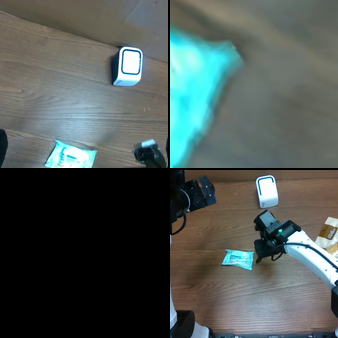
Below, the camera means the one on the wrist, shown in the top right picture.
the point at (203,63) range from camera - 18 cm.
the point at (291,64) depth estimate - 19 cm.
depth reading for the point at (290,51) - 19 cm.
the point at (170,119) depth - 19 cm.
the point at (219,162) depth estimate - 20 cm.
